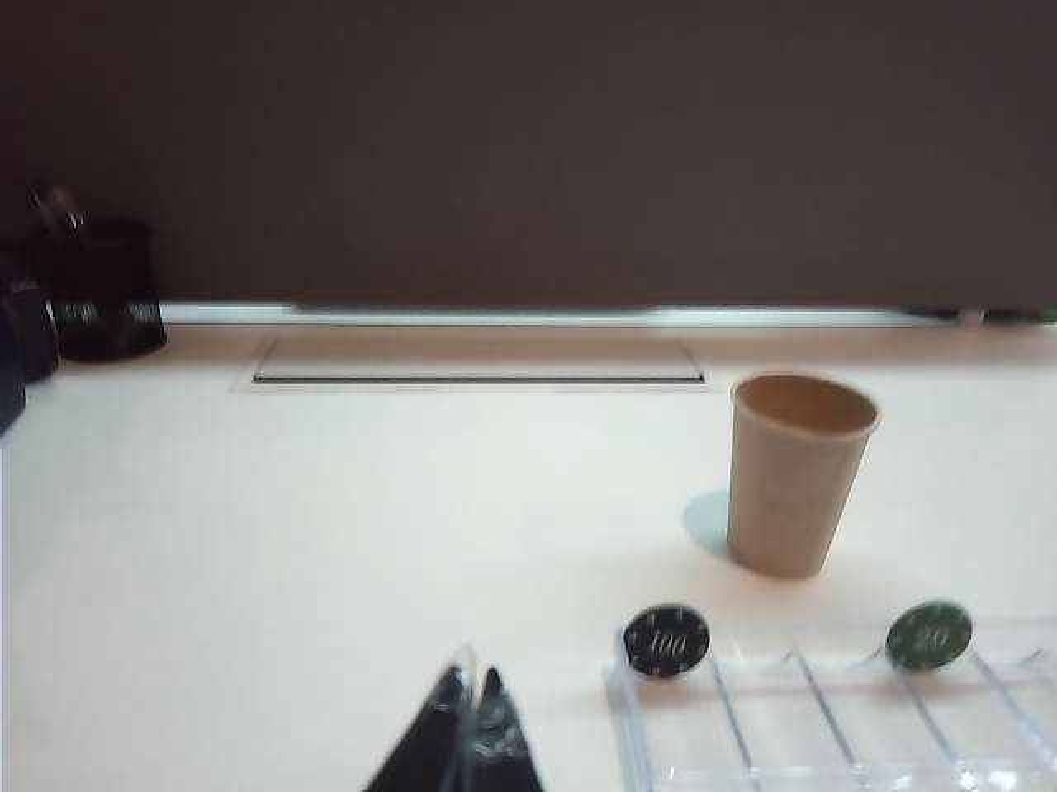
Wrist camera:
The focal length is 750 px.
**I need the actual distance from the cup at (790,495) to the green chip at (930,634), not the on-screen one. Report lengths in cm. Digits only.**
8.4

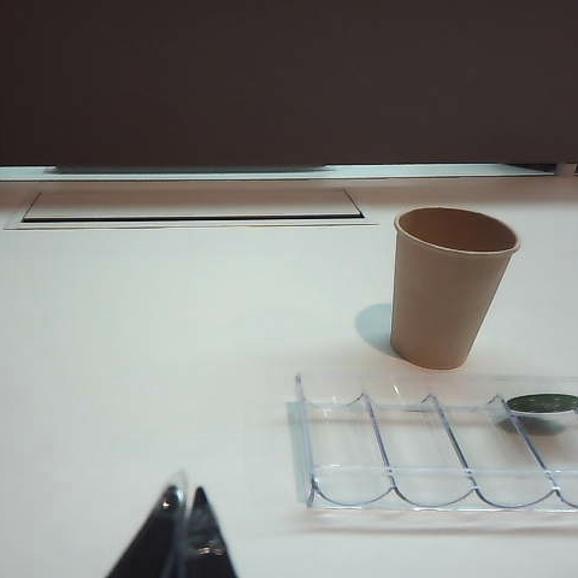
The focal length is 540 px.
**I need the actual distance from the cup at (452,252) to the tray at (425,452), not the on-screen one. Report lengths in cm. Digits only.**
11.6

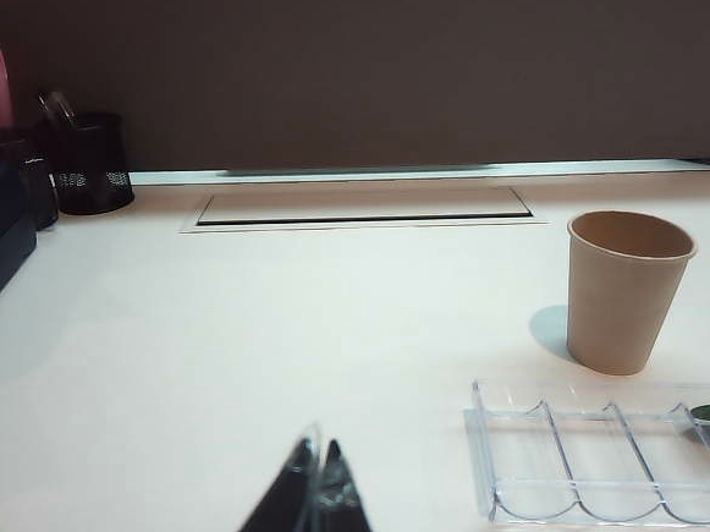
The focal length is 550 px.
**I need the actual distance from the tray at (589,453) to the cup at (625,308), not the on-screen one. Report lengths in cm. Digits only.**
9.3

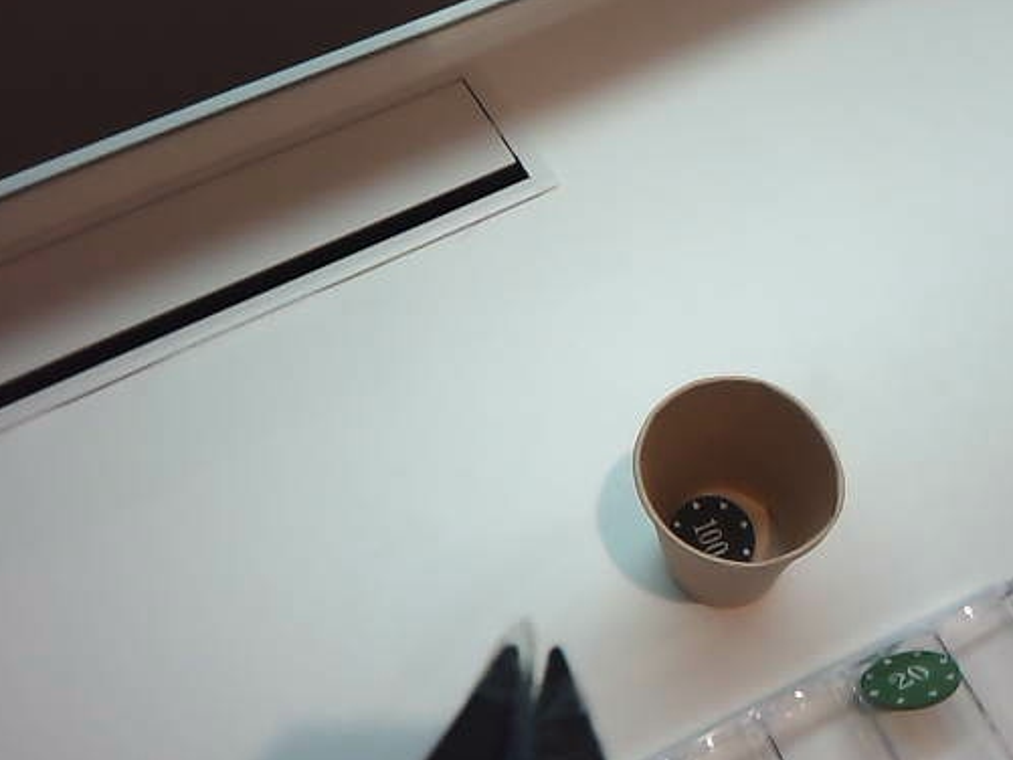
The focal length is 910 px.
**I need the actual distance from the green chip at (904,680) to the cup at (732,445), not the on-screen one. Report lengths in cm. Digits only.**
11.2

